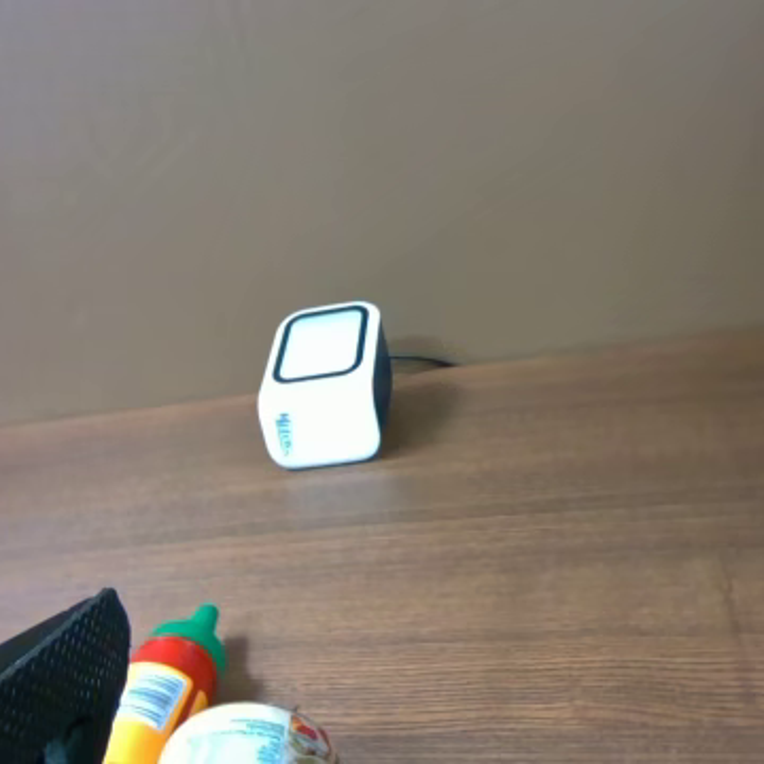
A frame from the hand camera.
left or right from the gripper to the bottle at 177,665	left
the bottle at 177,665 along-axis offset from the fingertips	154 millimeters
